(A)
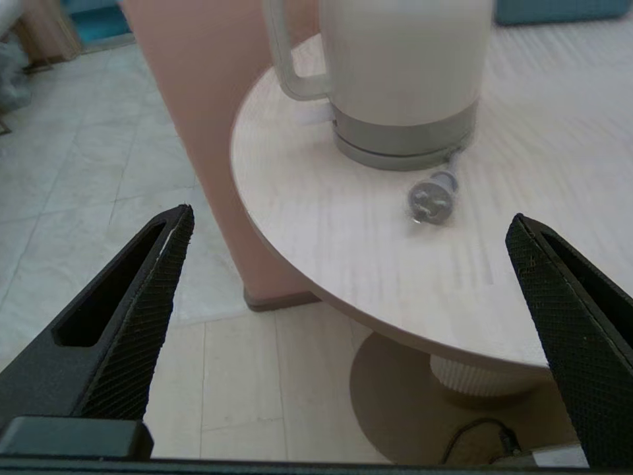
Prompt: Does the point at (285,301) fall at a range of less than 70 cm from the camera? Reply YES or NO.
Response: NO

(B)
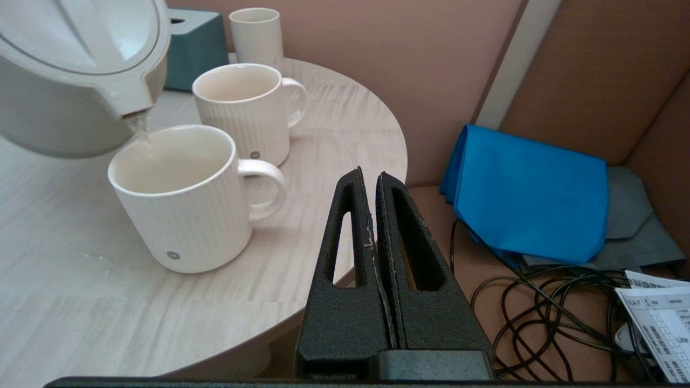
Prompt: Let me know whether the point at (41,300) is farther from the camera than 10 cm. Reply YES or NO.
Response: YES

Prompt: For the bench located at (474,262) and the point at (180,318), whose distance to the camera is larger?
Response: the bench located at (474,262)

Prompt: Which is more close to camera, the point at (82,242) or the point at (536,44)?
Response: the point at (82,242)

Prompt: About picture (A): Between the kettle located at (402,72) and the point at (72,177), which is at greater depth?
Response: the point at (72,177)

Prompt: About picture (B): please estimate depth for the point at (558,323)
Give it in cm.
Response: 52.8 cm

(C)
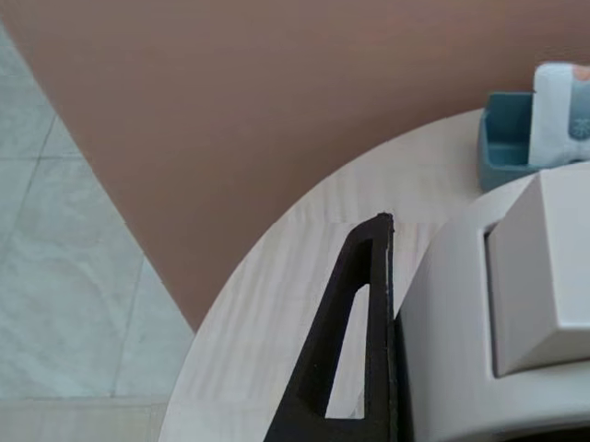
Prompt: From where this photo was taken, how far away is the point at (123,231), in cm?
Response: 143.5 cm

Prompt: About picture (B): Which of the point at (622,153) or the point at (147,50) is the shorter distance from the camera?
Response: the point at (147,50)

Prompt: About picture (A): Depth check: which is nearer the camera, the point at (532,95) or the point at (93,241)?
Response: the point at (532,95)

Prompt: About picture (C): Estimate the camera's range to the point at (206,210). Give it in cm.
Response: 67.4 cm

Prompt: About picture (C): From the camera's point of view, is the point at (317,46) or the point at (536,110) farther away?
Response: the point at (317,46)

